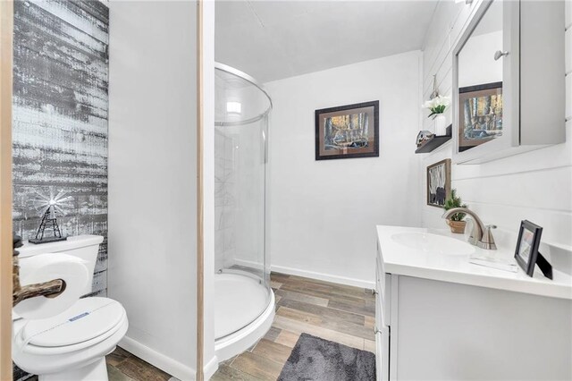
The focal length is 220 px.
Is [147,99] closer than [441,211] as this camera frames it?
Yes

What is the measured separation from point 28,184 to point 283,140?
7.08 ft

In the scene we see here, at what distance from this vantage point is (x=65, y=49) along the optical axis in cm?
136

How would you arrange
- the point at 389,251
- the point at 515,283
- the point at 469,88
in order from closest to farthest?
1. the point at 515,283
2. the point at 389,251
3. the point at 469,88

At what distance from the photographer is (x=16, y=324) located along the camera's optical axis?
40.9 inches

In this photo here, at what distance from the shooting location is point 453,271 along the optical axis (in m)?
0.69

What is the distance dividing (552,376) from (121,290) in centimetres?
206

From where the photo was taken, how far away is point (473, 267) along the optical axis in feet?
2.34

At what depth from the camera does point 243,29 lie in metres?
1.93

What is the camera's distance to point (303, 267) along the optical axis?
2.64 meters

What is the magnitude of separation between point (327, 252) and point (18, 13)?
2866mm

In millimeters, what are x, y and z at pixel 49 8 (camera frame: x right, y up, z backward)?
(-1397, 1075, -1290)

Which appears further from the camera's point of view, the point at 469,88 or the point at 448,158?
the point at 448,158

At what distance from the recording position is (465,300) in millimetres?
690

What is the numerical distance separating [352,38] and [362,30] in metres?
0.10

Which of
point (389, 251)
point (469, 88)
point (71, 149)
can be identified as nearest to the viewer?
point (389, 251)

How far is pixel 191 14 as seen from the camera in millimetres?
1165

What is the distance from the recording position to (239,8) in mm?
1703

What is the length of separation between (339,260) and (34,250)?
7.77 feet

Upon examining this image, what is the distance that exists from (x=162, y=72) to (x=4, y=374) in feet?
4.53

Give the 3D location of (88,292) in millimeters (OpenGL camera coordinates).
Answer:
(-1270, -656, -1399)

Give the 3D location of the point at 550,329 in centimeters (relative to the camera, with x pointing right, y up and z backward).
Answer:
(75, -40, -62)
